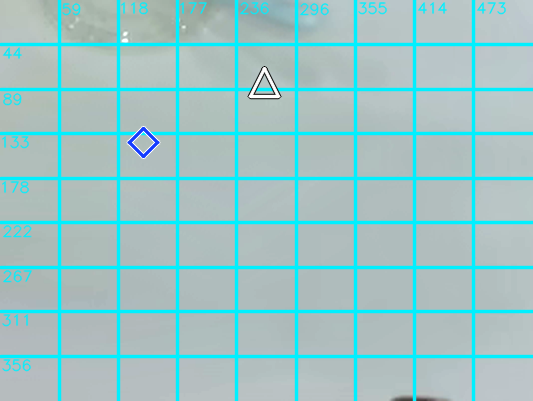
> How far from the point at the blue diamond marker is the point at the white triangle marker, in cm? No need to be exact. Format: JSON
{"value_cm": 6}
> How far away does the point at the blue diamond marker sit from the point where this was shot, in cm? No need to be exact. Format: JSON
{"value_cm": 53}
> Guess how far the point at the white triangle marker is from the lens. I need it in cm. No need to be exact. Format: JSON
{"value_cm": 55}
